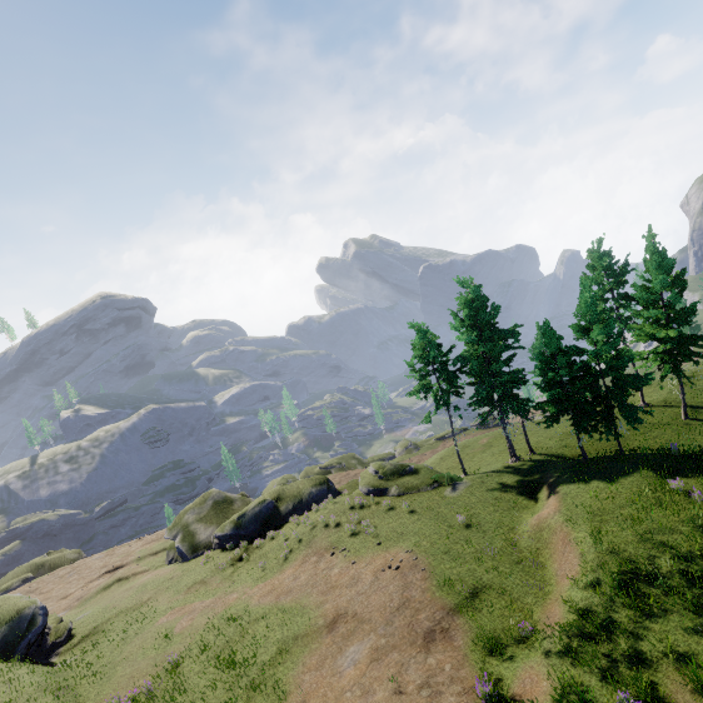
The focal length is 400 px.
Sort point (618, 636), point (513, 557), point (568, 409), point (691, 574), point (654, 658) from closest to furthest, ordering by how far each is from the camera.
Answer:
point (654, 658), point (618, 636), point (691, 574), point (513, 557), point (568, 409)

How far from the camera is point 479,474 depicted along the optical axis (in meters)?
28.7

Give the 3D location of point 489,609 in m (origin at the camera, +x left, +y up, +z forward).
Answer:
(-5.94, -11.13, 16.59)

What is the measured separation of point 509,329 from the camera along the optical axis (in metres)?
27.3

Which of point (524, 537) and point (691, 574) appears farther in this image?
point (524, 537)

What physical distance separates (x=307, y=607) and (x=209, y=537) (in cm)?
2183

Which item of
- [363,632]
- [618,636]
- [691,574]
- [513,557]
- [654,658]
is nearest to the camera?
[654,658]

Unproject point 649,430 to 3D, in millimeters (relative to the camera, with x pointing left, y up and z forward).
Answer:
(-20847, -5672, 27026)

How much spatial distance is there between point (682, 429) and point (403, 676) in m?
24.4

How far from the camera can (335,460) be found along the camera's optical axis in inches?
2532

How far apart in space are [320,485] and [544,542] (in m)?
20.7

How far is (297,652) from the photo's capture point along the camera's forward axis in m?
18.2

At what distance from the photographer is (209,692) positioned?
17.8m

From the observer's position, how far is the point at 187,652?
22128 millimetres

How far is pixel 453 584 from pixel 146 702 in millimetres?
15723

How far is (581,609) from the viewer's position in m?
13.6

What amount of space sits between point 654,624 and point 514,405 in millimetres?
14822

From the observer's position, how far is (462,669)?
13.9m

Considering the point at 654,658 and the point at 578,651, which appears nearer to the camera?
the point at 654,658

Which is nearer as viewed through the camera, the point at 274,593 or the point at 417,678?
the point at 417,678

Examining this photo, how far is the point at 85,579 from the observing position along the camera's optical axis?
50199 mm

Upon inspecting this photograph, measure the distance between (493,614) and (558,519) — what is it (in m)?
5.48

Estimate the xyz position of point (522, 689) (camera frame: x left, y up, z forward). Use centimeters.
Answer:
(-546, -1085, 1225)
